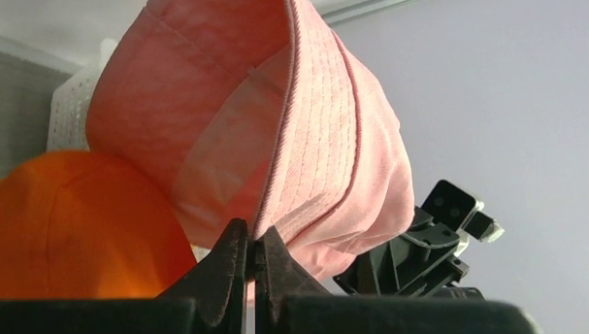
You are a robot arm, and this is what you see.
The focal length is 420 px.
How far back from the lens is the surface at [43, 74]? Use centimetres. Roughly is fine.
Roughly 53cm.
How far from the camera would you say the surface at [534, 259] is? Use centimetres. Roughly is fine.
79cm, roughly.
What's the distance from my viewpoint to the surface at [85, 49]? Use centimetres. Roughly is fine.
Depth: 59cm.
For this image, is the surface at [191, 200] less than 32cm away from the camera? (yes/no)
yes
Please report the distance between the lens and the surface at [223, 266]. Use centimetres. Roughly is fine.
Somewhere near 10cm.
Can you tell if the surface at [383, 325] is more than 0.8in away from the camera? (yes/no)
yes
